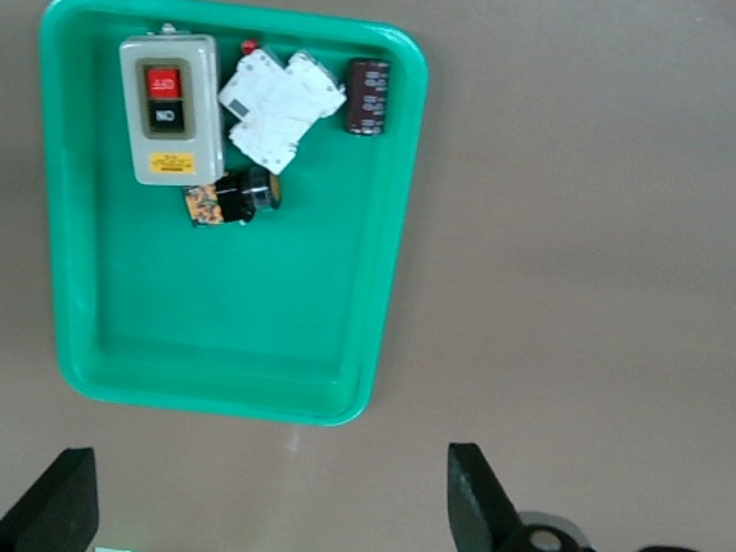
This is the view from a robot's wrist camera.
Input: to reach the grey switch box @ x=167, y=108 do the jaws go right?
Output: Nope
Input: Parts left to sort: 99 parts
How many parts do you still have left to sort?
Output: I have 99 parts left to sort.
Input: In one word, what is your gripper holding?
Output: Nothing
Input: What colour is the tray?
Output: Bright green
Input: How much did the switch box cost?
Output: Can't tell from the photo
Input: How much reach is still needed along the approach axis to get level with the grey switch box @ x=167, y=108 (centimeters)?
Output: The approach depth from the fingertips to the grey switch box @ x=167, y=108 is about 23.6 centimeters.
